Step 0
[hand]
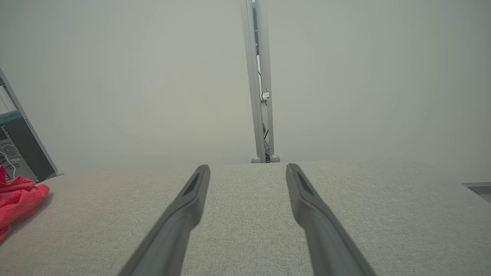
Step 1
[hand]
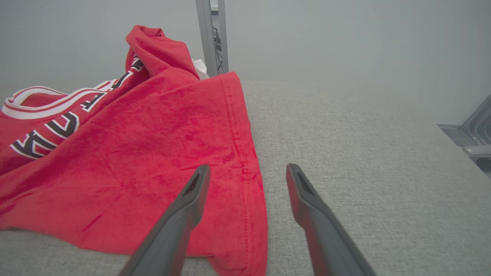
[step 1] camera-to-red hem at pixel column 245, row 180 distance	6 in
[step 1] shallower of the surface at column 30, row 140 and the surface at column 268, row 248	The surface at column 268, row 248
